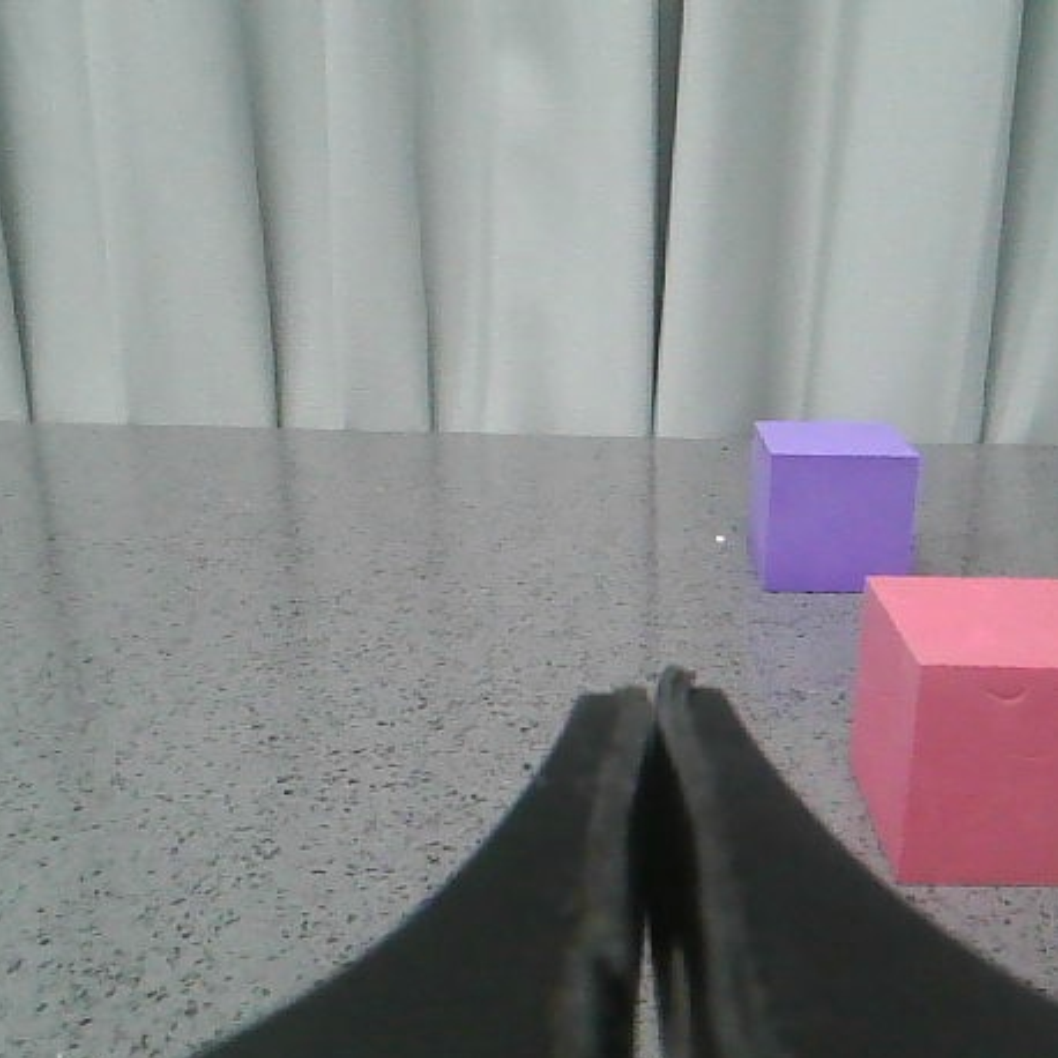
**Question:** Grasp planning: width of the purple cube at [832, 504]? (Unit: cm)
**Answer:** 6.7 cm

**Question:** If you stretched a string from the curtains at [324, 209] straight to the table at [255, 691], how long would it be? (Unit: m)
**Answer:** 0.392 m

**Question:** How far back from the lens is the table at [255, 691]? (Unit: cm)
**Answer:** 37.9 cm

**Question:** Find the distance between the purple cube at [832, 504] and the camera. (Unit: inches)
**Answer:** 18.3 in

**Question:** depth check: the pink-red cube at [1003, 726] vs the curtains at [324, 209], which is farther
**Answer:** the curtains

